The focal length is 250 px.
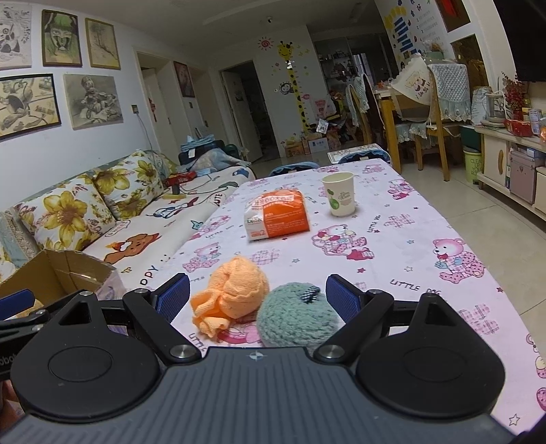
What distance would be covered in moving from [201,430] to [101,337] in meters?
0.040

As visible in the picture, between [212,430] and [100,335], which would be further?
[100,335]

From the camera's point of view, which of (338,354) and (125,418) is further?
(338,354)

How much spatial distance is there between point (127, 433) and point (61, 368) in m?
0.027

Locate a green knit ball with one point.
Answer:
(297,319)

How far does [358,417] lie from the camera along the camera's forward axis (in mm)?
38

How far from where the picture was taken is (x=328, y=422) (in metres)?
0.038

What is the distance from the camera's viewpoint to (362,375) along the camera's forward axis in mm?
49

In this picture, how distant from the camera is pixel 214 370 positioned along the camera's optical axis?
53 millimetres

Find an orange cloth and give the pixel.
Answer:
(232, 295)

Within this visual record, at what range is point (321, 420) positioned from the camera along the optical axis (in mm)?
39

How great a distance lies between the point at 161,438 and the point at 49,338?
1.84 inches

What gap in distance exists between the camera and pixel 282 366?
0.054 metres

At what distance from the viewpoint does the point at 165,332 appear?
0.069 metres

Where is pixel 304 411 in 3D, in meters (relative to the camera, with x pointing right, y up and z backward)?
(0.009, -0.036, -0.041)

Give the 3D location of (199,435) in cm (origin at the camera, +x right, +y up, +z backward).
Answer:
(-1.1, -3.8, -3.6)

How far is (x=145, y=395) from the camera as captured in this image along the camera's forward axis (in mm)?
43

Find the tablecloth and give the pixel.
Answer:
[403, 239]

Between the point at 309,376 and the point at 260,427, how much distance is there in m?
0.017
